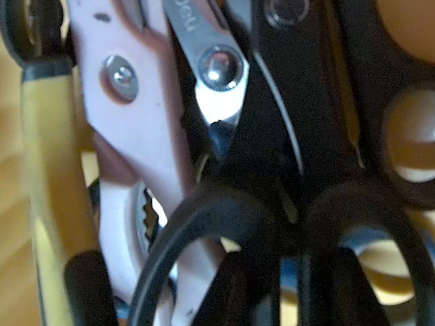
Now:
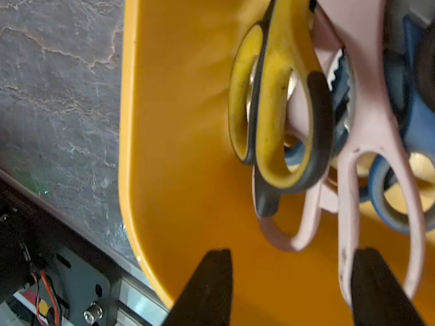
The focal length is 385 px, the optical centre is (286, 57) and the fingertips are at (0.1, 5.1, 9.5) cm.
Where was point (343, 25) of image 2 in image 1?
[132, 152]
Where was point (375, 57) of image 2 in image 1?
[181, 189]
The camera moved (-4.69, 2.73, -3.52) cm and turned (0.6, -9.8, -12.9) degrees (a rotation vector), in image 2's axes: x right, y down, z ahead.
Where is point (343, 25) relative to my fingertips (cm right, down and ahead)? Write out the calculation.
Same point in image 1: (132, 152)
Lens distortion: small
With the camera's turn undone = (132, 152) rotated by (-0.6, 9.8, 12.9) degrees = (187, 123)
Shift in x = 187 − 343 = -156 px
Pixels from centre = 187 − 286 = -99 px
Depth = (focal length × move right − pixels from centre × move ahead) / shift = (385 × (-4.69) − (-99) × (-3.52)) / (-156) = (-1805.65 − 348.48) / (-156) = -2154.13 / (-156) = 13.8 cm
Right of the camera = (x − centre x) × depth / focal length = (343 − 286) × 13.8 / 385 = 2.0 cm
Down from the camera = (y − centre y) × depth / focal length = (25 − 57) × 13.8 / 385 = -1.1 cm
From the fingertips = (right, down, depth) − fingertips = (2.0, -1.1, 13.8) − (0.1, 5.1, 9.5) = (1.9, -6.2, 4.3) cm
Would the fingertips close on that exact spot? no
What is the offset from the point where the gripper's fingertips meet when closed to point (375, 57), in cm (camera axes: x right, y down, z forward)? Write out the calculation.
Same point in image 1: (181, 189)
Lens distortion: small
With the camera's turn undone = (181, 189) rotated by (-0.6, 9.8, 12.9) degrees = (222, 170)
Shift in x = 222 − 375 = -153 px
Pixels from centre = 222 − 286 = -64 px
Depth = (focal length × move right − pixels from centre × move ahead) / shift = (385 × (-4.69) − (-64) × (-3.52)) / (-153) = (-1805.65 − 225.28) / (-153) = -2030.93 / (-153) = 13.3 cm
Right of the camera = (x − centre x) × depth / focal length = (375 − 286) × 13.3 / 385 = 3.1 cm
Down from the camera = (y − centre y) × depth / focal length = (57 − 57) × 13.3 / 385 = 0.0 cm
From the fingertips = (right, down, depth) − fingertips = (3.1, 0.0, 13.3) − (0.1, 5.1, 9.5) = (3.0, -5.1, 3.8) cm
Would the fingertips close on that exact spot? no
